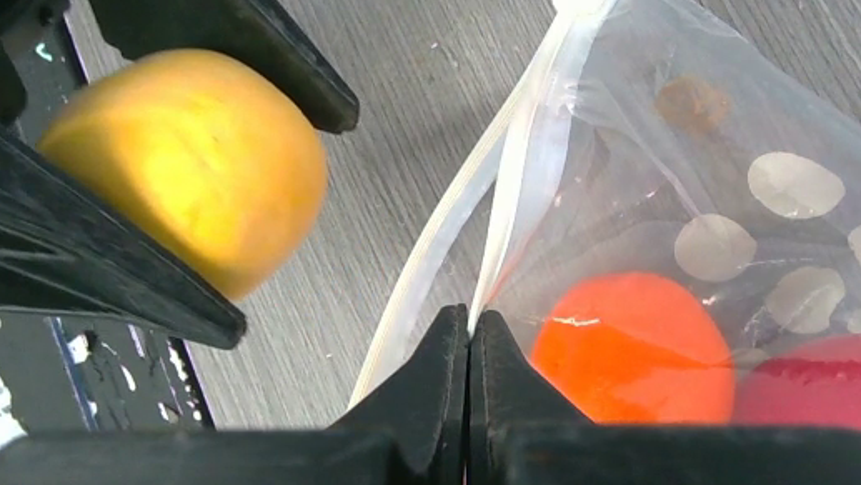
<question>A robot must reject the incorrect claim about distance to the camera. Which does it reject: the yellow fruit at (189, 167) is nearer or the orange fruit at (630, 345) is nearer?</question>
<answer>the orange fruit is nearer</answer>
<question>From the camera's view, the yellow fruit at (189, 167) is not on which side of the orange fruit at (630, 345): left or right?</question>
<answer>right</answer>
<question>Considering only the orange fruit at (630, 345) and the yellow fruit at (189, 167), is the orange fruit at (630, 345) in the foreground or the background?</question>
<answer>the background</answer>
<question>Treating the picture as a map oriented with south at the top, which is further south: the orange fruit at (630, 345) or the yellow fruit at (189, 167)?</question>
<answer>the yellow fruit</answer>
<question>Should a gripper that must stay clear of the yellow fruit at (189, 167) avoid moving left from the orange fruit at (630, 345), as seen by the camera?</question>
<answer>yes</answer>
